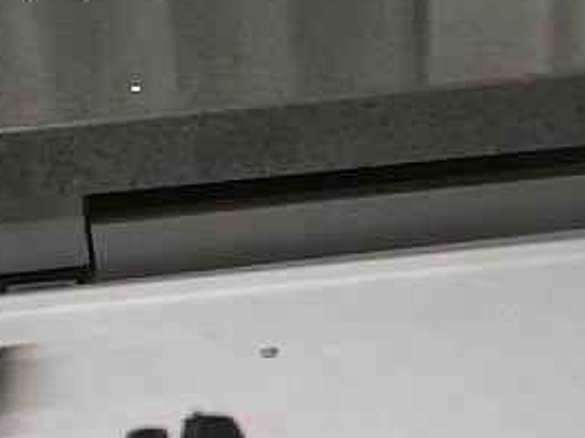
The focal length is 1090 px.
What's the z-distance of the point at (281, 190) from the camera? Reply in plain English.
24 inches from the camera.
How distant is the point at (281, 190) from the point at (577, 359)? Reply in plain English.
Around 7 inches, point to point.
Estimate the distance from the camera to the point at (463, 265). Reply in plain English.
Somewhere near 24 inches.
Find the depth of the point at (27, 399). Reply in plain English.
Depth: 19 inches.
What's the depth to the point at (577, 359)? Reply in plain English.
Depth: 20 inches.
